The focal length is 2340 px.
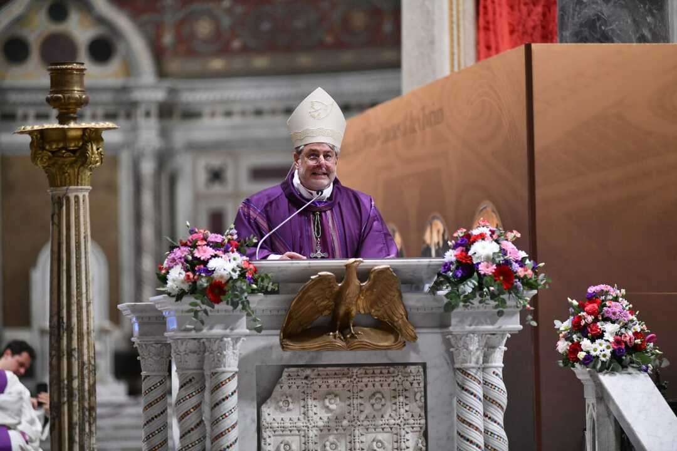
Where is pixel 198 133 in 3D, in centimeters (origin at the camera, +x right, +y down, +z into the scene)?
(-173, -114, 2892)

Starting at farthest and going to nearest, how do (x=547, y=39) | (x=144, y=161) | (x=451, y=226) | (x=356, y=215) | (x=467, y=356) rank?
(x=144, y=161) > (x=547, y=39) > (x=451, y=226) > (x=356, y=215) > (x=467, y=356)

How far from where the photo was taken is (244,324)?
376 inches

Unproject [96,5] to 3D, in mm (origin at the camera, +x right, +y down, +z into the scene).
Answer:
(-2976, -2713, 28797)

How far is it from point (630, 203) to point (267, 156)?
49.7 feet

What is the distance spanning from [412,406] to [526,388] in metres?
4.13

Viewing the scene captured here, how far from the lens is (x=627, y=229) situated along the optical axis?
14.0m

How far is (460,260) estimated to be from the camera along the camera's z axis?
9.80 metres

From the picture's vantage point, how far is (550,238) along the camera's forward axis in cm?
1396

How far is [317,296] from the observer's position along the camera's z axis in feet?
31.7

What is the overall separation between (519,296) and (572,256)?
4.19 meters

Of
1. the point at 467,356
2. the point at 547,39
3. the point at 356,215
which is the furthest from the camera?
the point at 547,39

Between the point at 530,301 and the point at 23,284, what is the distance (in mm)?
15170

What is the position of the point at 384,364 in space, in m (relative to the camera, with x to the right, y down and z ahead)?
(0.20, 0.59, 9.91)

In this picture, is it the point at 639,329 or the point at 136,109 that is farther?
the point at 136,109

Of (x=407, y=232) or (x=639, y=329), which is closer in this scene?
(x=639, y=329)

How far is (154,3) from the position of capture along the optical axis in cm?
2933

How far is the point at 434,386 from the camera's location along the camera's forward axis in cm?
996

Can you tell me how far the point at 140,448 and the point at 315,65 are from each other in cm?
743

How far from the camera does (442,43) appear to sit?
65.8ft

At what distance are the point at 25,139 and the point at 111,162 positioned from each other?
1.11 metres

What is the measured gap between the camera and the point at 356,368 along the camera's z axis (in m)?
9.88

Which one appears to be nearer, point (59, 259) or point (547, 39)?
point (59, 259)
